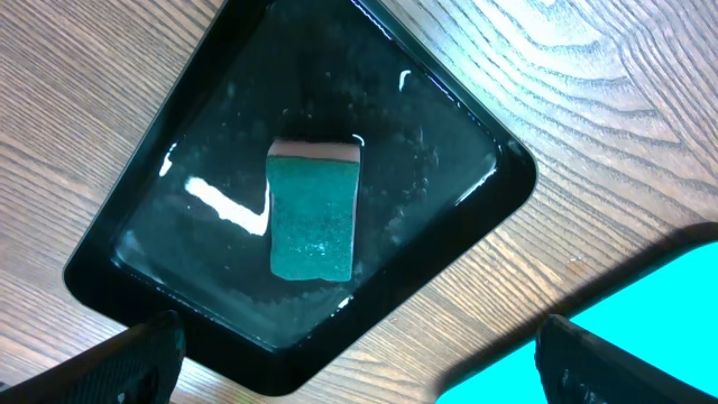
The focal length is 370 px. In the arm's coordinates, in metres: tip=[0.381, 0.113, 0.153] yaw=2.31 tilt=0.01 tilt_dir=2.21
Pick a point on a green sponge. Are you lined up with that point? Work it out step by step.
Green sponge: at (312, 168)
Going straight down, the gripper lands at: (358, 161)
Offset right in the image ≈ -0.027 m
Offset up in the image ≈ -0.004 m
Image right, in the arm's axes = (cos(yaw), sin(yaw)) = (cos(2.31), sin(2.31)) = (-0.674, 0.739)
Image up, in the arm's axes = (-sin(yaw), cos(yaw)) = (-0.739, -0.674)
Move = offset right × image right + offset up × image up = -0.027 × (-0.674, 0.739) + (-0.004) × (-0.739, -0.674) = (0.021, -0.017) m
New position = tip + move = (0.381, 0.113) + (0.021, -0.017) = (0.402, 0.096) m
Distance to move = √(0.021² + (-0.017)²) = 0.027 m
Lined up (within 0.02 m)? 0.027 ≥ 0.02, so no
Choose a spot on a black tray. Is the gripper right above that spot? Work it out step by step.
Black tray: at (310, 71)
Going straight down, the gripper lands at: (358, 161)
Offset right in the image ≈ -0.028 m
Offset up in the image ≈ 0.046 m
Image right, in the arm's axes = (cos(yaw), sin(yaw)) = (cos(2.31), sin(2.31)) = (-0.674, 0.739)
Image up, in the arm's axes = (-sin(yaw), cos(yaw)) = (-0.739, -0.674)
Move = offset right × image right + offset up × image up = -0.028 × (-0.674, 0.739) + 0.046 × (-0.739, -0.674) = (-0.015, -0.052) m
New position = tip + move = (0.381, 0.113) + (-0.015, -0.052) = (0.366, 0.061) m
Distance to move = √((-0.015)² + (-0.052)²) = 0.054 m
Lined up (within 0.02 m)? 0.054 ≥ 0.02, so no
